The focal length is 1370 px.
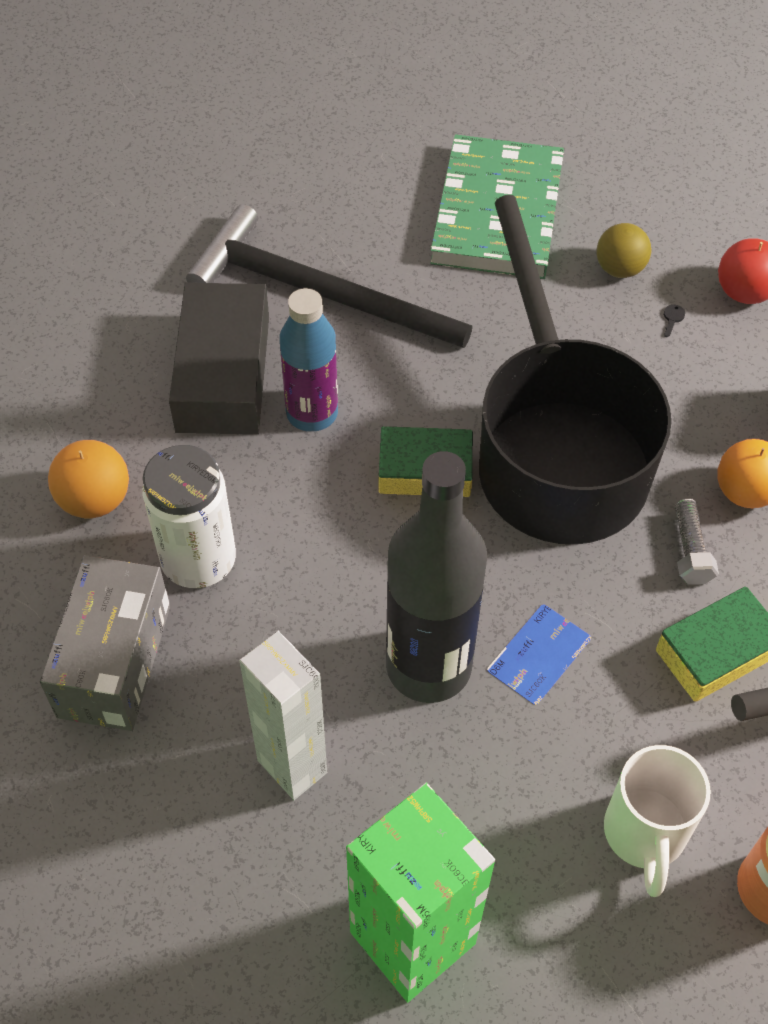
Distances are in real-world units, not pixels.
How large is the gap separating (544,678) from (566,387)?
30.3 centimetres

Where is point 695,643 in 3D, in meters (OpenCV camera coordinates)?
(0.267, 0.113, 1.172)

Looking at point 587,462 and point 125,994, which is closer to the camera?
point 125,994

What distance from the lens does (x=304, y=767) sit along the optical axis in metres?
1.095

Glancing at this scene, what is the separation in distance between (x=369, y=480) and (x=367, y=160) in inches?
17.17

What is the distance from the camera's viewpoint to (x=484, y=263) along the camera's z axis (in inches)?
56.87

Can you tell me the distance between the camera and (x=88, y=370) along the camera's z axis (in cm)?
137.6

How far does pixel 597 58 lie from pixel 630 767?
93.9 centimetres

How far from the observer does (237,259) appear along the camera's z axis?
4.706ft

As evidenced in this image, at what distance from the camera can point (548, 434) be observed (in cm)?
133.1

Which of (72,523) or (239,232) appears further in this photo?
(239,232)

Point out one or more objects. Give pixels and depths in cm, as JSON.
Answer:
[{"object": "hammer", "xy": [317, 280], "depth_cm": 141.1}, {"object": "bottle", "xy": [434, 588], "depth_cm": 101.9}]

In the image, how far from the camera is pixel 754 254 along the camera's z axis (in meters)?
1.384

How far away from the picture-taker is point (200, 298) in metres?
1.360

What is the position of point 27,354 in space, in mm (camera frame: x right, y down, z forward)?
(-362, -160, 1386)

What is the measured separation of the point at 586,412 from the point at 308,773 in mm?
469

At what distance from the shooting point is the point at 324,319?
123.7 centimetres

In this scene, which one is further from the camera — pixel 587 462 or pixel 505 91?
pixel 505 91
